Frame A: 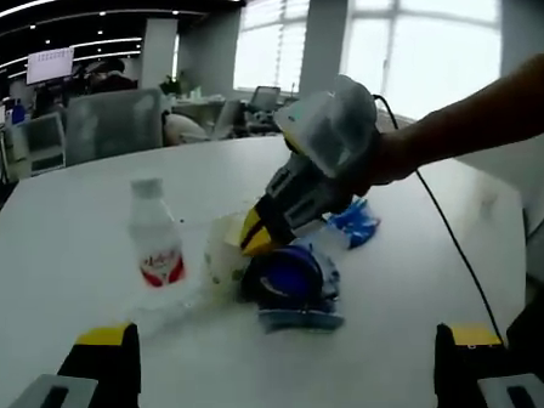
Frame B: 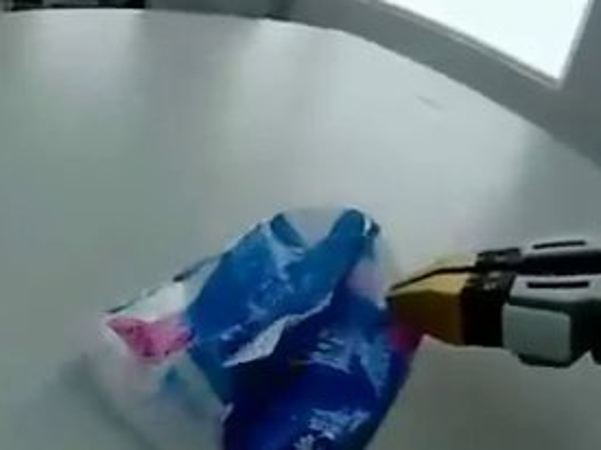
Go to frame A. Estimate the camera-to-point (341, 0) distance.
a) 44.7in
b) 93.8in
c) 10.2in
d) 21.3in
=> b)
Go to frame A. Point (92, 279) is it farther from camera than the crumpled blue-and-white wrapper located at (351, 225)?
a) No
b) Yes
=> a)
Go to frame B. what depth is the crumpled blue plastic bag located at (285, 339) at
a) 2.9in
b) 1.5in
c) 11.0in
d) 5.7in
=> d)
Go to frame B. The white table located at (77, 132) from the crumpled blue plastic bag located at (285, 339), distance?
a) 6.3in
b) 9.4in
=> b)
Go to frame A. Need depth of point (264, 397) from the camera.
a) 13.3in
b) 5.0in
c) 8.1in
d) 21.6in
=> c)
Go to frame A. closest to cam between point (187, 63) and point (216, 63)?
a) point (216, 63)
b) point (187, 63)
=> a)
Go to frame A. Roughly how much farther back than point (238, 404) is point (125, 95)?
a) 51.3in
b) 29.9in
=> b)
